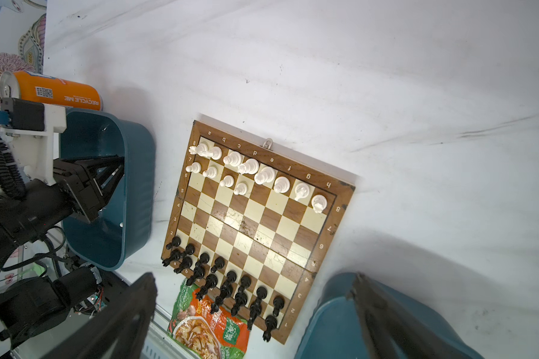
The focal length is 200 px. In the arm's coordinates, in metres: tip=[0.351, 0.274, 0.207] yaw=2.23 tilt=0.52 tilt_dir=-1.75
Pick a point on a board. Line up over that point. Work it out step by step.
Board: at (266, 230)
Spot straight below the gripper: (300, 198)
Gap right in the picture ≈ -0.046 m
Gap up in the picture ≈ -0.046 m
Picture right, in the arm's axes = (cos(yaw), sin(yaw)) = (cos(2.23), sin(2.23)) = (-0.612, 0.790)
Picture up, in the arm's axes = (-sin(yaw), cos(yaw)) = (-0.790, -0.612)
Move = gap right · picture right + gap up · picture up = -0.046 · (-0.612, 0.790) + (-0.046) · (-0.790, -0.612) = (0.064, -0.008) m
Target = tip + move = (0.351, 0.274) + (0.064, -0.008) = (0.415, 0.266) m
Length of the move = √(0.064² + (-0.008)²) = 0.064 m
Already lined up (within 0.02 m)? 0.064 ≥ 0.02, so no
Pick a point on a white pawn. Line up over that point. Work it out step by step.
White pawn: at (226, 182)
Spot straight below the gripper: (300, 198)
Gap right in the picture ≈ -0.102 m
Gap up in the picture ≈ 0.017 m
Picture right, in the arm's axes = (cos(yaw), sin(yaw)) = (cos(2.23), sin(2.23)) = (-0.612, 0.790)
Picture up, in the arm's axes = (-sin(yaw), cos(yaw)) = (-0.790, -0.612)
Move = gap right · picture right + gap up · picture up = -0.102 · (-0.612, 0.790) + 0.017 · (-0.790, -0.612) = (0.049, -0.091) m
Target = tip + move = (0.351, 0.274) + (0.049, -0.091) = (0.400, 0.183) m
Length of the move = √(0.049² + (-0.091)²) = 0.103 m
Already lined up (within 0.02 m)? 0.103 ≥ 0.02, so no
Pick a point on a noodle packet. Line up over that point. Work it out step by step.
Noodle packet: at (214, 334)
Spot straight below the gripper: (300, 198)
Gap right in the picture ≈ -0.138 m
Gap up in the picture ≈ -0.229 m
Picture right, in the arm's axes = (cos(yaw), sin(yaw)) = (cos(2.23), sin(2.23)) = (-0.612, 0.790)
Picture up, in the arm's axes = (-sin(yaw), cos(yaw)) = (-0.790, -0.612)
Move = gap right · picture right + gap up · picture up = -0.138 · (-0.612, 0.790) + (-0.229) · (-0.790, -0.612) = (0.265, 0.031) m
Target = tip + move = (0.351, 0.274) + (0.265, 0.031) = (0.616, 0.305) m
Length of the move = √(0.265² + 0.031²) = 0.267 m
Already lined up (within 0.02 m)? 0.267 ≥ 0.02, so no
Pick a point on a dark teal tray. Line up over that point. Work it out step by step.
Dark teal tray: at (96, 135)
Spot straight below the gripper: (300, 198)
Gap right in the picture ≈ -0.391 m
Gap up in the picture ≈ 0.088 m
Picture right, in the arm's axes = (cos(yaw), sin(yaw)) = (cos(2.23), sin(2.23)) = (-0.612, 0.790)
Picture up, in the arm's axes = (-sin(yaw), cos(yaw)) = (-0.790, -0.612)
Move = gap right · picture right + gap up · picture up = -0.391 · (-0.612, 0.790) + 0.088 · (-0.790, -0.612) = (0.170, -0.363) m
Target = tip + move = (0.351, 0.274) + (0.170, -0.363) = (0.521, -0.089) m
Length of the move = √(0.170² + (-0.363)²) = 0.401 m
Already lined up (within 0.02 m)? 0.401 ≥ 0.02, so no
